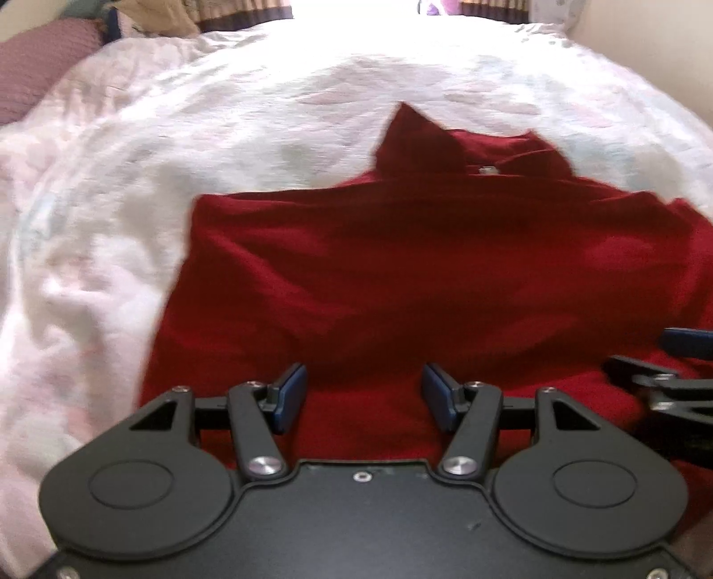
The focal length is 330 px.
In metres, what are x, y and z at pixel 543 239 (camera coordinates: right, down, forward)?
(0.124, -0.036, 0.202)

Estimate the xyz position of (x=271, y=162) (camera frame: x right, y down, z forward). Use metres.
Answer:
(-0.091, -0.130, 0.306)

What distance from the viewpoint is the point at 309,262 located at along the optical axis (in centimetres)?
19.7

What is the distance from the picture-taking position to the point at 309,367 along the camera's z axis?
15.8 cm

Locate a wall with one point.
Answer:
(659,49)

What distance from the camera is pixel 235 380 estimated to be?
5.96 inches

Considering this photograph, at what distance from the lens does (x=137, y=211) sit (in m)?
0.281

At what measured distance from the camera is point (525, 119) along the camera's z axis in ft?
1.077

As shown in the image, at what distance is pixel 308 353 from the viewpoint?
6.36 inches

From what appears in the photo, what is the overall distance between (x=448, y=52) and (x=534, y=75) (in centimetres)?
18.3

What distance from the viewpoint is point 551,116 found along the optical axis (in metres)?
0.339

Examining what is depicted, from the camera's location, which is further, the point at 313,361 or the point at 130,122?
the point at 130,122

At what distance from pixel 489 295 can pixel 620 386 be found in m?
0.090

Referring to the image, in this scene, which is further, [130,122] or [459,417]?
[130,122]

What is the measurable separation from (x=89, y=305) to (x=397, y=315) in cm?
22.2

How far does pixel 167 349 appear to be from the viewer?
159mm

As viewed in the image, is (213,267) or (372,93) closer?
(213,267)

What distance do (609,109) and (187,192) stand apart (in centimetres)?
62.9
